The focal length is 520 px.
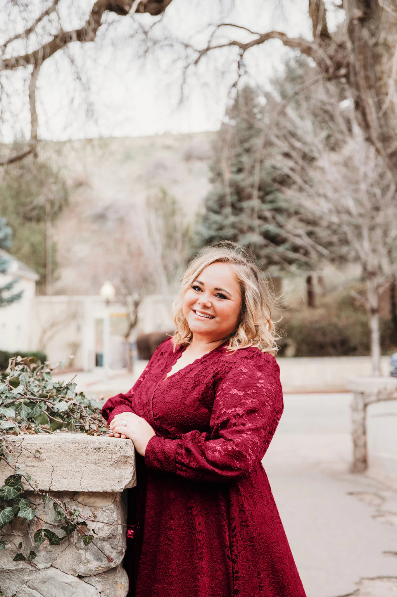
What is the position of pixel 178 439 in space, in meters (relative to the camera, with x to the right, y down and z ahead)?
(-0.06, 0.45, 1.67)

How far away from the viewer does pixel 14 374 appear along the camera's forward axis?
7.06 feet

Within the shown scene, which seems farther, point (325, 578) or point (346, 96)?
point (346, 96)

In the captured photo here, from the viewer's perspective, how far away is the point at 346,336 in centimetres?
1822

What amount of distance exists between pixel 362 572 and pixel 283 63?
4.20 m

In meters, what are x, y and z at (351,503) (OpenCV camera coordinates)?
(1.43, 1.93, 4.89)

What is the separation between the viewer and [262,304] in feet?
6.44

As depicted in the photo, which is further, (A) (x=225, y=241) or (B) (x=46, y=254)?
(B) (x=46, y=254)

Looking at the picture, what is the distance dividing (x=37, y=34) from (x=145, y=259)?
791 inches

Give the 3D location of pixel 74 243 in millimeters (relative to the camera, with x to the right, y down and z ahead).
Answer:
(-11794, -5242, 49531)

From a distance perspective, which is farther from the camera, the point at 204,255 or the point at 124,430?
the point at 204,255

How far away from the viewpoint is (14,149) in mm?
3850

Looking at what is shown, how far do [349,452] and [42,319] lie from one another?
1837 centimetres

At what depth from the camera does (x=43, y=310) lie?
75.9ft

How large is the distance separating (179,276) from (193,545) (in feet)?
3.78

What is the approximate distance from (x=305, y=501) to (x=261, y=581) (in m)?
3.63

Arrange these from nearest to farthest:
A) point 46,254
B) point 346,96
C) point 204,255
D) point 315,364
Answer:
point 204,255 < point 346,96 < point 315,364 < point 46,254

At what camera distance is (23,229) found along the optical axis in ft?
95.3

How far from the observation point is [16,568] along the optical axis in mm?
1616

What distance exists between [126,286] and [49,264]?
695 centimetres

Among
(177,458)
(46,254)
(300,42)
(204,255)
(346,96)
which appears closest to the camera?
(177,458)

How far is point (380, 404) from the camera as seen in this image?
11.7 m

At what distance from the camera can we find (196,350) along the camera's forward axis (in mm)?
1980
